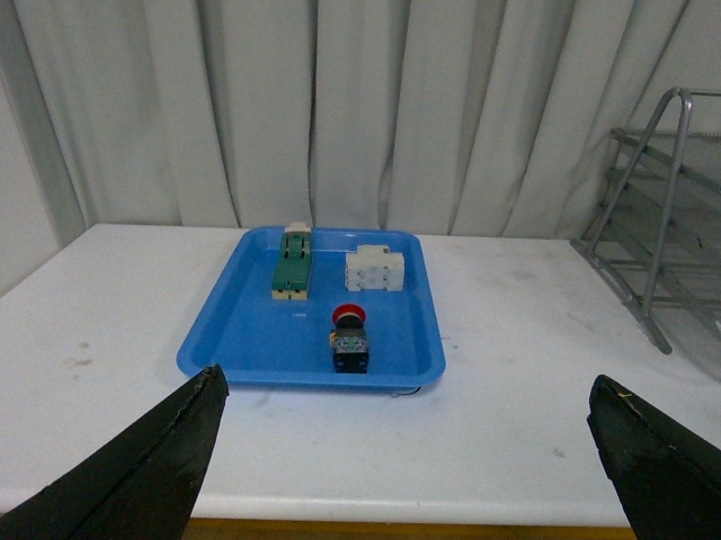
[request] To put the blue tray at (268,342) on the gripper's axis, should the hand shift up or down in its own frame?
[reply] Move down.
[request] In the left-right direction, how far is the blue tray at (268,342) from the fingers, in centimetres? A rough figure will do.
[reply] Should be 11 centimetres left.
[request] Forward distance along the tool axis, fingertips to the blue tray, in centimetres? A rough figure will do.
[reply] That'd be 32 centimetres.
